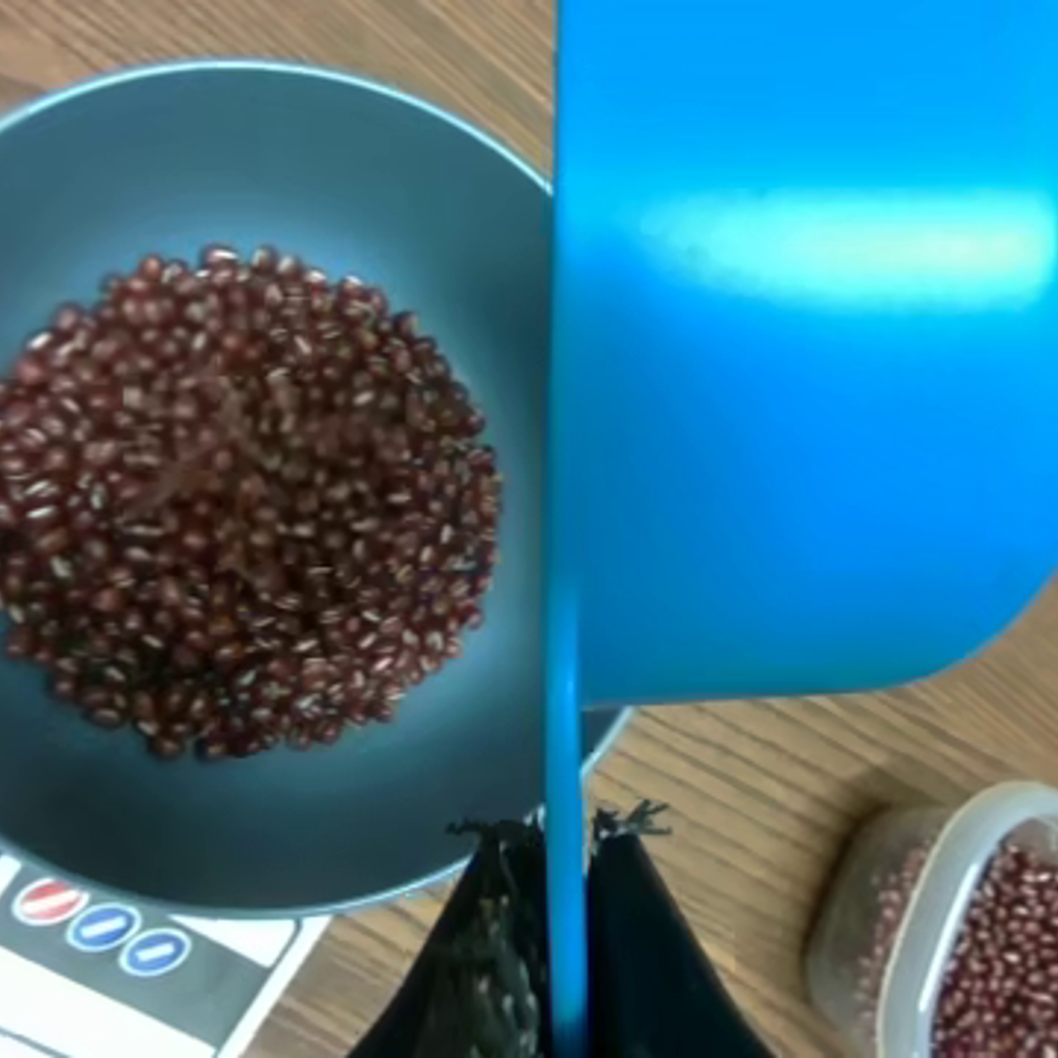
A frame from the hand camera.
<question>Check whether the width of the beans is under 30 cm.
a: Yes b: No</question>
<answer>a</answer>
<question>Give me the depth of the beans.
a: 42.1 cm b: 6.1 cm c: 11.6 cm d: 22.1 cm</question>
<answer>d</answer>
